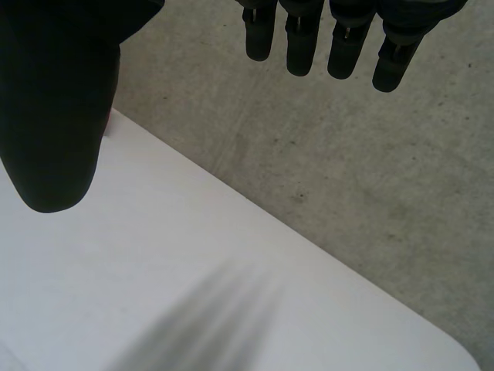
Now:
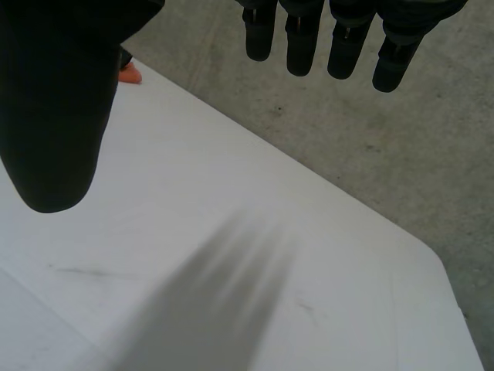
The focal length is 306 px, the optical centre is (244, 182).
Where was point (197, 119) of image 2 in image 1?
[224, 205]
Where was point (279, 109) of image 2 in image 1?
[301, 196]
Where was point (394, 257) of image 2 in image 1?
[430, 360]
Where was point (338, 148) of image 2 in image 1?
[360, 235]
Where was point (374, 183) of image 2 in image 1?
[397, 272]
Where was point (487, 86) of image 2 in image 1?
out of view
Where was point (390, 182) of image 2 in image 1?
[413, 272]
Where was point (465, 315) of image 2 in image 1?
out of view
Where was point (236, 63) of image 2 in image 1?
[260, 151]
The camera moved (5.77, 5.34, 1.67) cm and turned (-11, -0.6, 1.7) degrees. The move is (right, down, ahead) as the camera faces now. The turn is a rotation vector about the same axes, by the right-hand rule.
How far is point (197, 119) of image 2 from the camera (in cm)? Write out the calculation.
Match in image 1: (224, 205)
Lens distortion: small
Corrected for the turn = (224, 205) rotated by (11, 0.6, -1.7) degrees = (227, 147)
Shift in x = 227 - 197 = 30 px
Pixels from centre = 227 - 244 = -17 px
Depth = (focal length * move right - pixels from centre * move ahead) / shift = (306 * 5.77 - (-17) * 1.67) / 30 = (1765.62 - (-28.39)) / 30 = 1794.01 / 30 = 59.8 cm
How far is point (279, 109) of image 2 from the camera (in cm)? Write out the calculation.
Match in image 1: (301, 196)
Lens distortion: small
Corrected for the turn = (301, 196) rotated by (11, 0.6, -1.7) degrees = (304, 135)
Shift in y = 135 - 109 = 26 px
Pixels from centre = 135 - 182 = -47 px
Depth = (focal length * move down - pixels from centre * move ahead) / shift = (306 * 5.34 - (-47) * 1.67) / 26 = (1634.04 - (-78.49)) / 26 = 1712.53 / 26 = 65.9 cm
